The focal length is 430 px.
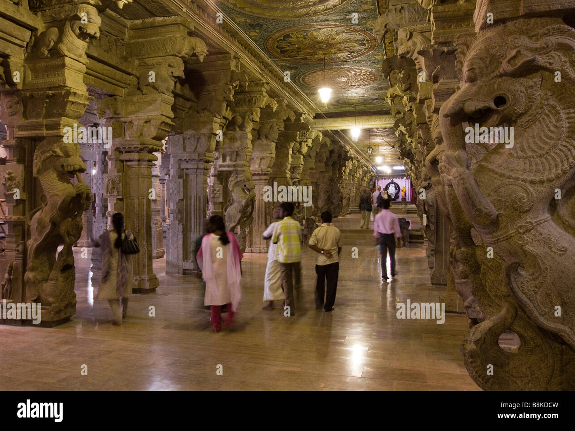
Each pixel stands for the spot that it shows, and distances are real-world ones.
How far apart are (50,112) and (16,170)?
35.7 inches

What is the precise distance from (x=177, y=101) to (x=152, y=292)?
4.09 metres

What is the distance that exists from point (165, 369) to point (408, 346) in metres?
2.59

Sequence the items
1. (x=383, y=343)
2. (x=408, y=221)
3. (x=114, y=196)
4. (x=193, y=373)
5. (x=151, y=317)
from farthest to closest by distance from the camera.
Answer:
(x=408, y=221)
(x=114, y=196)
(x=151, y=317)
(x=383, y=343)
(x=193, y=373)

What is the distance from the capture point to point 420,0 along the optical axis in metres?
5.01

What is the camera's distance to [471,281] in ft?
9.64

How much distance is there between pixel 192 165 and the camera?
9.67 metres

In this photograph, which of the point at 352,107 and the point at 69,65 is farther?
the point at 352,107

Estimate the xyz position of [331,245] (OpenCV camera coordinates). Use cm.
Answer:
(64, 43, 616)

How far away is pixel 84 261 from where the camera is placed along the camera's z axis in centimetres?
1207

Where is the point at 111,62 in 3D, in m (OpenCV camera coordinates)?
(-2.89, -2.51, 7.01)

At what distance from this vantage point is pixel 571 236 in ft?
8.69

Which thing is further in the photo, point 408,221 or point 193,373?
point 408,221

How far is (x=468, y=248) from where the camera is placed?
9.66 feet

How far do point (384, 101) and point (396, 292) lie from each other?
989 centimetres

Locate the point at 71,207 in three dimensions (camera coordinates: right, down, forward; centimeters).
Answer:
(-276, -11, 547)

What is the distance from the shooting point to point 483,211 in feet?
8.50

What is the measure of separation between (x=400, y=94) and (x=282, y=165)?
6.17 m

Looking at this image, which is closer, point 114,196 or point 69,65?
point 69,65

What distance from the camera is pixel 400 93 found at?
31.8 ft

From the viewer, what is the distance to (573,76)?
8.26 feet

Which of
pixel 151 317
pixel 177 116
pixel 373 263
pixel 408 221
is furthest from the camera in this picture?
pixel 408 221

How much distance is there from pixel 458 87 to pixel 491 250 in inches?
83.9
